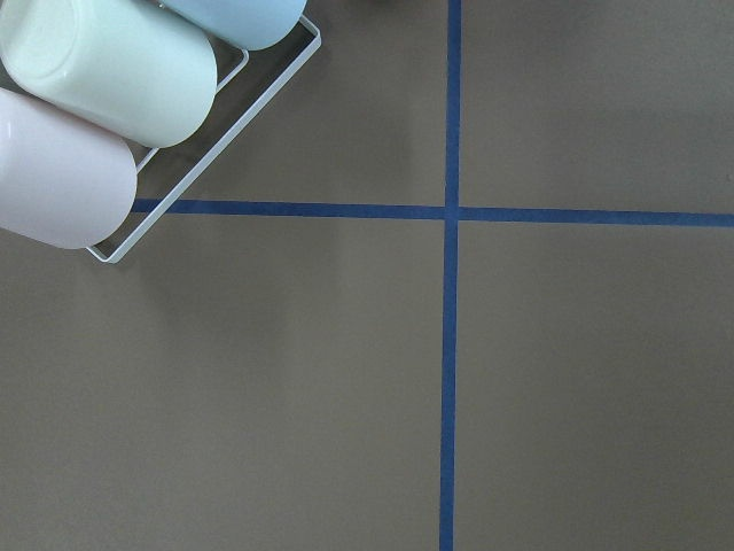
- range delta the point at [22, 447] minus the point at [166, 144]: 8 cm.
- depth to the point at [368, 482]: 39 cm.
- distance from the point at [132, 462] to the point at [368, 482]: 17 cm.
